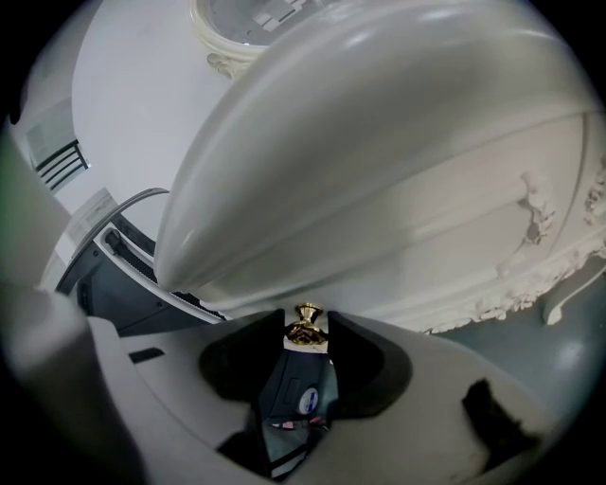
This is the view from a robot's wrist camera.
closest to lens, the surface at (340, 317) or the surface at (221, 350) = the surface at (221, 350)
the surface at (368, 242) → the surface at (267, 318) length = 7.3 cm
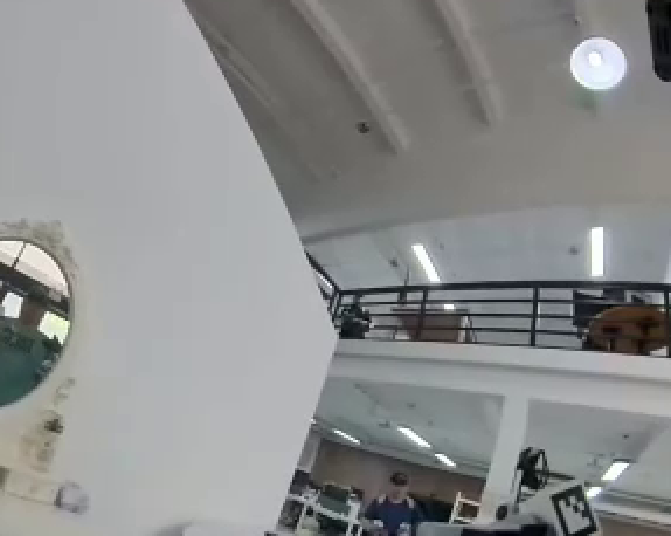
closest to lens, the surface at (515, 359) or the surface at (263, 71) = the surface at (515, 359)
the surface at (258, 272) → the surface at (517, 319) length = 326.4 cm
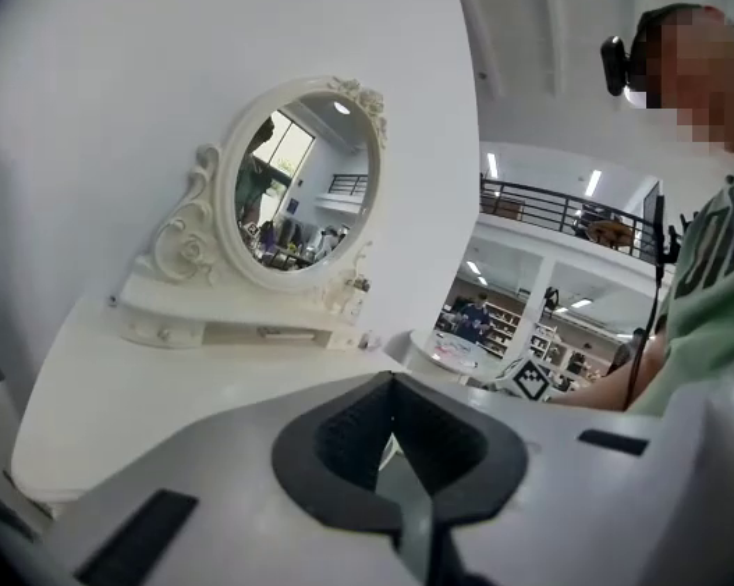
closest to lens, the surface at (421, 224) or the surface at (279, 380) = the surface at (279, 380)
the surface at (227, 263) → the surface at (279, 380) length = 31.5 cm
